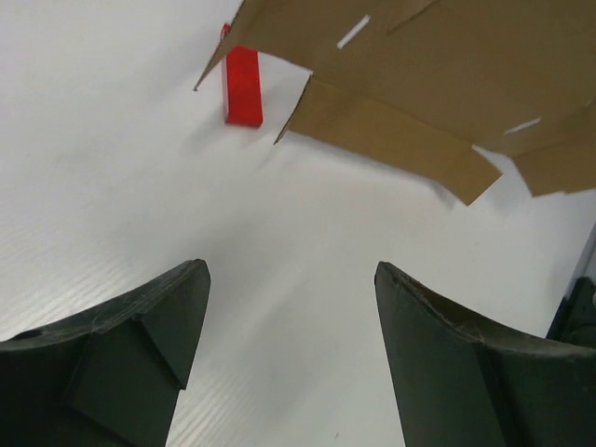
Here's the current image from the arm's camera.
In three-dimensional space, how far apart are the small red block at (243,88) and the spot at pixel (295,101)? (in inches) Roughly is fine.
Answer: ~2 inches
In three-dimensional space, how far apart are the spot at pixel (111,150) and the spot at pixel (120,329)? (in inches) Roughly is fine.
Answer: ~8 inches
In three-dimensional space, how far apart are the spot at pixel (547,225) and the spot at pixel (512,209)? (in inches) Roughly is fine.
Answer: ~3 inches
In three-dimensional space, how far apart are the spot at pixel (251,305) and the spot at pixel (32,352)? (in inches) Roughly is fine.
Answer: ~8 inches
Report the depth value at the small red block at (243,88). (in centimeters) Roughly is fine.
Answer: That's 29 centimeters.
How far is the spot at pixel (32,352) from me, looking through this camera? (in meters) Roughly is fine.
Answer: The depth is 0.05 meters.
